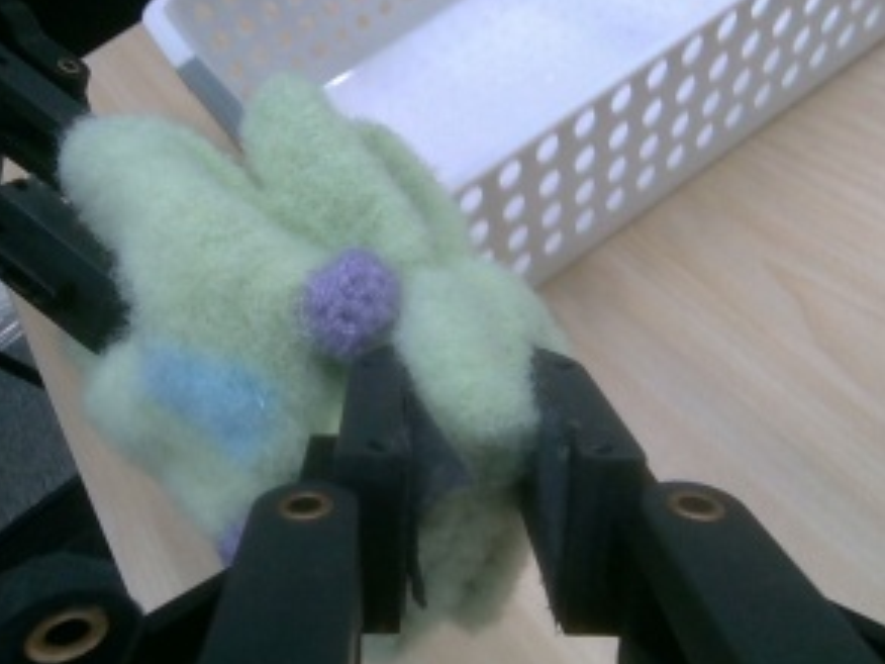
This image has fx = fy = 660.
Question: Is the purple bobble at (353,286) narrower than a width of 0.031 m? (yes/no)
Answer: yes

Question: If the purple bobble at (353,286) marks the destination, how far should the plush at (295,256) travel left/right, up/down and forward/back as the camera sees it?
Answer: right by 0.008 m / down by 0.004 m / back by 0.002 m

